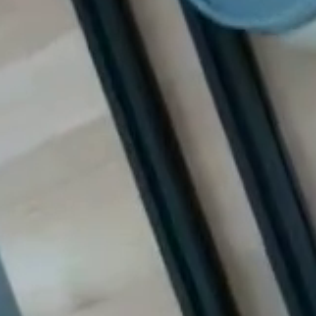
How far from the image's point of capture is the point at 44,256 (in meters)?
0.392

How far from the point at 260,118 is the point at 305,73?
0.031 meters

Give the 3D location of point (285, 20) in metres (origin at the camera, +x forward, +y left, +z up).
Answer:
(0.223, -0.044, 0.048)

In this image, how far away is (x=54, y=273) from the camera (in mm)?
389

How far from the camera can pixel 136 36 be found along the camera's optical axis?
1.125 ft

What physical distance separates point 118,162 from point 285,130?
0.316 ft

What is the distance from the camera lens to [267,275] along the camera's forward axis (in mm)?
313

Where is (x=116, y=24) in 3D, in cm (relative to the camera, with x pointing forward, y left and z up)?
(33.8, 1.8, 6.5)

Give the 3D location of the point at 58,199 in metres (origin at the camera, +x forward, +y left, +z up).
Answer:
(0.383, 0.054, -0.024)

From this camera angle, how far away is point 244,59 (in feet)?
1.017

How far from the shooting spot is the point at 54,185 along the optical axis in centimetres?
38.4

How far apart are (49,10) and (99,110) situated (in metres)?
0.061

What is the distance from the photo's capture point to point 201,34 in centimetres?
31.5

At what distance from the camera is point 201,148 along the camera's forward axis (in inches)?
13.05

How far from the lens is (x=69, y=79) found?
0.374 m
